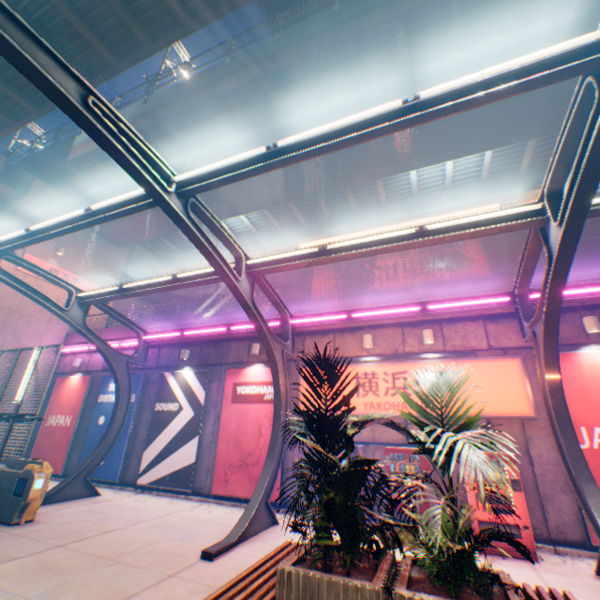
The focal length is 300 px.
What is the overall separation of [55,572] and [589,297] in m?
12.8

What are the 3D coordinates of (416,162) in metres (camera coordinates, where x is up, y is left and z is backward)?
(6.33, -5.38, -13.82)

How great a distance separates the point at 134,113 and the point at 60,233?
11286mm

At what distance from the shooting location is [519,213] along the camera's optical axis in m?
6.30

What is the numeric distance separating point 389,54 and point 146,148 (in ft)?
35.5

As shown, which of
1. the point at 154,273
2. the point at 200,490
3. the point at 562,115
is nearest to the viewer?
the point at 200,490

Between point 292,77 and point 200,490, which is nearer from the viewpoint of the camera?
point 200,490

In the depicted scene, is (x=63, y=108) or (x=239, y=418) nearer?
(x=63, y=108)

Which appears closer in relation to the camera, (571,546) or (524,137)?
(571,546)

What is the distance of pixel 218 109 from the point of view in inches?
535

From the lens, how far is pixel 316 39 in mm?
11594

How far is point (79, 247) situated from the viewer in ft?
61.3

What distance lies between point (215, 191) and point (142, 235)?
7211 mm

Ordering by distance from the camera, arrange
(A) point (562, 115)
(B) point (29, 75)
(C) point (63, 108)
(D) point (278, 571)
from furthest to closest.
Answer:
(A) point (562, 115) → (C) point (63, 108) → (B) point (29, 75) → (D) point (278, 571)

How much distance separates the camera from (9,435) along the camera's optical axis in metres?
9.70

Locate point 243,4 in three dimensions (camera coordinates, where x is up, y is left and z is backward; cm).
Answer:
(988, 190, -1002)

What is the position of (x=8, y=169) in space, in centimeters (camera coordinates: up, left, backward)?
(718, 1598, -1647)

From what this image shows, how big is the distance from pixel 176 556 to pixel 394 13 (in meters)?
16.6

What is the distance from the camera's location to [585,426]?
295 inches

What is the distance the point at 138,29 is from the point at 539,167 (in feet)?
62.0

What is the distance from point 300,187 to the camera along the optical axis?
1550 cm

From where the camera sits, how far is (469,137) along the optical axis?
12.6 meters

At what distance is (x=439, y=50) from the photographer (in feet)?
36.6
